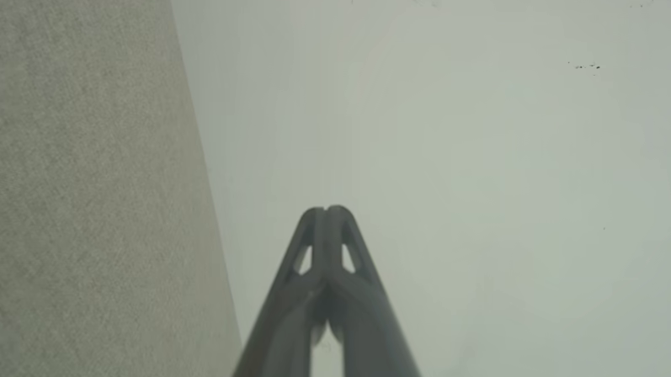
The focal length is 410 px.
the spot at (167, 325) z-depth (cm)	30.6
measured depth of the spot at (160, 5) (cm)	29.6
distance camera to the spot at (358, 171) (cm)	60.3
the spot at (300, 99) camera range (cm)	56.3
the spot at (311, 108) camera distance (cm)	56.7
